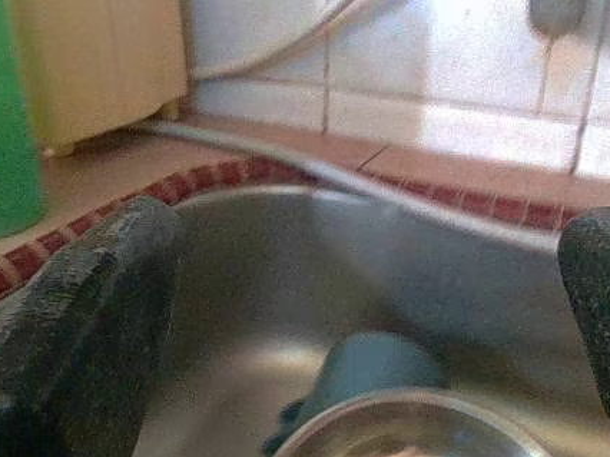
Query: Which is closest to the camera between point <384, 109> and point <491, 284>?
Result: Pretty sure it's point <491, 284>.
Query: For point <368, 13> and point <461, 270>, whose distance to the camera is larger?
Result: point <368, 13>
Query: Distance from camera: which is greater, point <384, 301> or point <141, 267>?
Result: Point <384, 301>, it's more distant.
